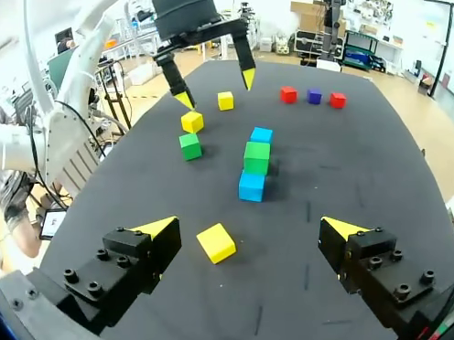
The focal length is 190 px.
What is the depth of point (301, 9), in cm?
299.0
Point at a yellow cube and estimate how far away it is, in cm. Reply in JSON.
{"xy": [217, 243], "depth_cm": 17.9}
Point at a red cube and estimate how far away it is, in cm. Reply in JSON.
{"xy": [288, 92], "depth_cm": 43.4}
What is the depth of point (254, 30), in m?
3.35
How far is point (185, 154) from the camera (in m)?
0.30
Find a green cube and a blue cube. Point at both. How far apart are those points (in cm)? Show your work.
Green cube: at (257, 152), depth ~ 23.9 cm
Blue cube: at (252, 184), depth ~ 23.8 cm
Offset across the image ~ 4.0 cm
Depth offset = 23.9 - 23.8 = 0.1 cm
Distance = sqrt(offset across the image**2 + depth offset**2) = sqrt(4.0**2 + 0.1**2) = 4.0 cm
